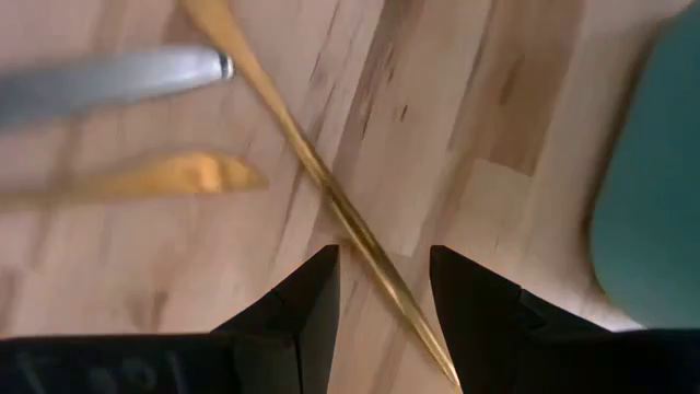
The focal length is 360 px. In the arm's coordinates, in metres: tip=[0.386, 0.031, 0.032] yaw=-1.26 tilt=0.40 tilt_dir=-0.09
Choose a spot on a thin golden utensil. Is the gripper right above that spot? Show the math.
Thin golden utensil: pixel (361, 241)
Where the gripper would land: (367, 241)
Error right in the picture ≈ -0.002 m
Error up in the picture ≈ 0.000 m
Picture right, in the arm's axes = (cos(yaw), sin(yaw)) = (cos(-1.26), sin(-1.26)) = (0.306, -0.952)
Picture up, in the arm's axes = (-sin(yaw), cos(yaw)) = (0.952, 0.306)
Move = error right × picture right + error up × picture up = -0.002 × (0.306, -0.952) + 0.000 × (0.952, 0.306) = (-0.001, 0.002) m
Goal = tip + move = (0.386, 0.031) + (-0.001, 0.002) = (0.385, 0.033) m
Length of the move = √((-0.001)² + 0.002²) = 0.002 m
Lined up (within 0.02 m)? 0.002 < 0.02, so yes
